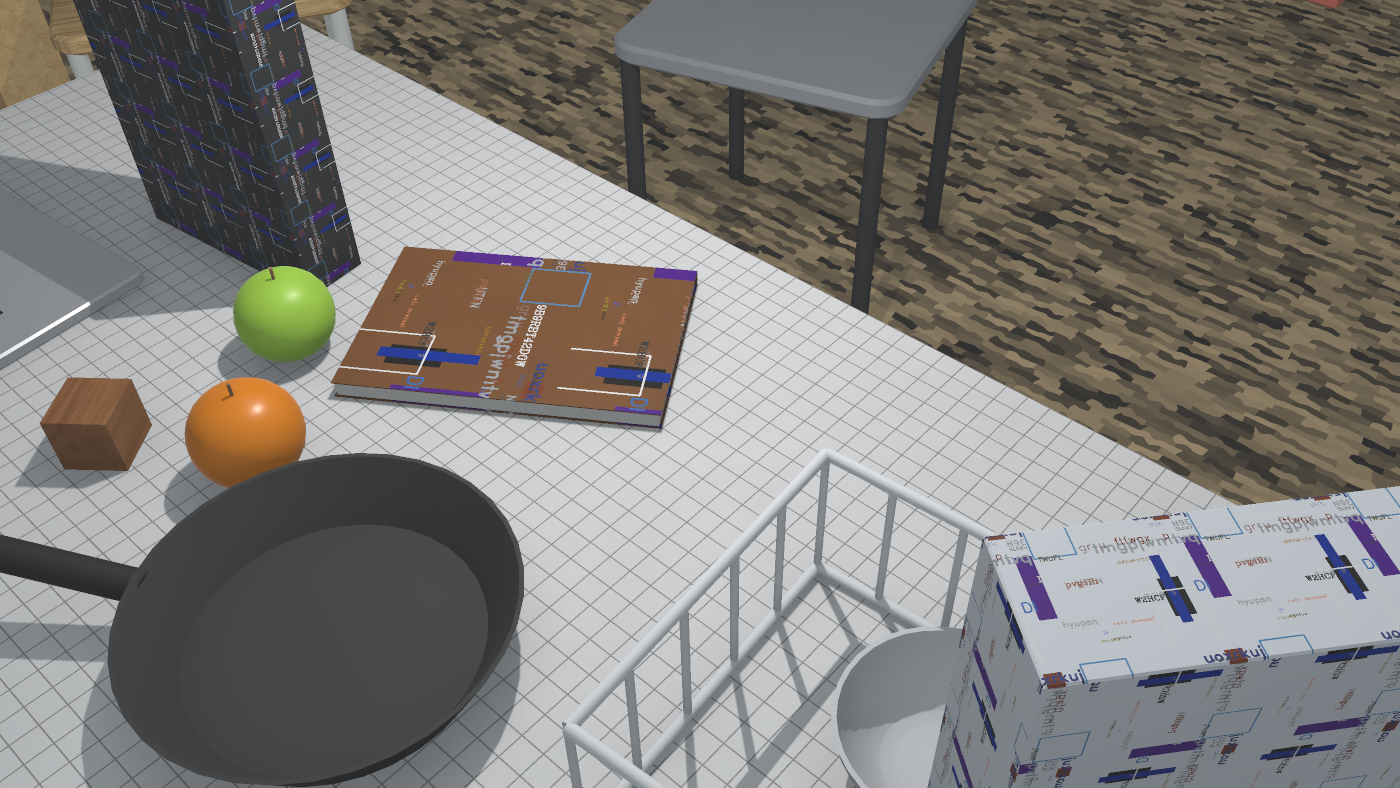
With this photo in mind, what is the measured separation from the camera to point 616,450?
0.880 metres

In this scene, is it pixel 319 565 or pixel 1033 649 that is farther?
pixel 319 565

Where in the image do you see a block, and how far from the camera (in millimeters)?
(96, 424), 841 millimeters

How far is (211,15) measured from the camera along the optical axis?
85.2cm

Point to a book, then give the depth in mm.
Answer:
(523, 337), 949 mm

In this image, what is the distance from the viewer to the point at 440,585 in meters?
0.790

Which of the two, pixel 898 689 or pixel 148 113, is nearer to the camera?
pixel 898 689

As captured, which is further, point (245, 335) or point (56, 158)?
point (56, 158)

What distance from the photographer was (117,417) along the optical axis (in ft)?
2.809

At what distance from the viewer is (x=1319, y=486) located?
1749mm

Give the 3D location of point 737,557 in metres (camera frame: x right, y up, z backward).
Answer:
(0.020, -0.088, -0.670)

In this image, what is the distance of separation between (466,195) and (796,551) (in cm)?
49.6

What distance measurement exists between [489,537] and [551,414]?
144mm

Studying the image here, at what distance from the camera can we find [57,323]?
97.5 centimetres

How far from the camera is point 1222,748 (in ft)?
1.383

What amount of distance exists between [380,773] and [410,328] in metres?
0.373

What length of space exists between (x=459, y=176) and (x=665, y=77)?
1.552m

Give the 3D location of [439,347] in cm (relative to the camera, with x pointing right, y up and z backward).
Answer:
(-19.8, 3.5, -94.2)

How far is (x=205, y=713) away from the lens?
0.724 metres
